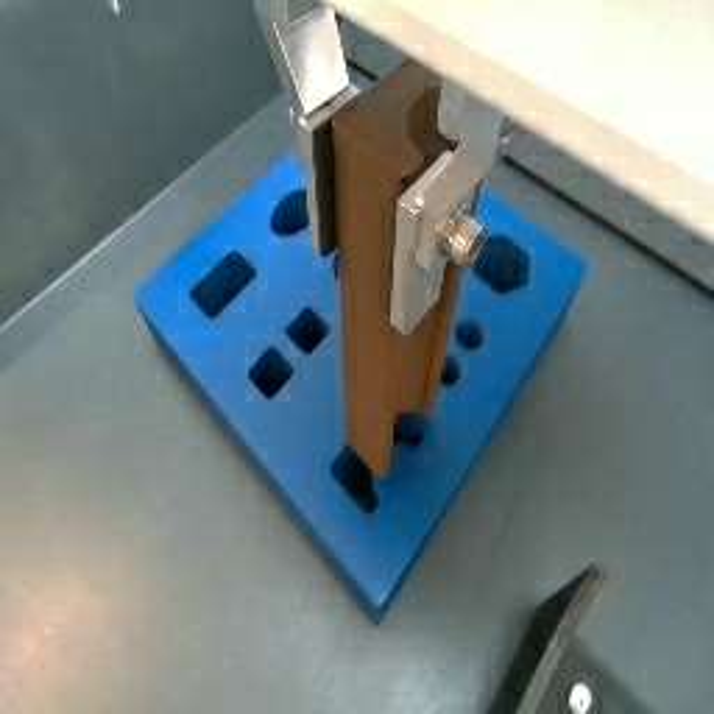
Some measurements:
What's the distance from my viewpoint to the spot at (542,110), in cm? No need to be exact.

7 cm

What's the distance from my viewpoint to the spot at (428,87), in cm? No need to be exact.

13 cm

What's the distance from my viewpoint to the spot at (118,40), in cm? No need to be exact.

36 cm

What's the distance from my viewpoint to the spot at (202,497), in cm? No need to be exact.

29 cm

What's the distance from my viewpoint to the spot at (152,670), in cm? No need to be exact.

25 cm

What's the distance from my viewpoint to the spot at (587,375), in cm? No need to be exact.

33 cm

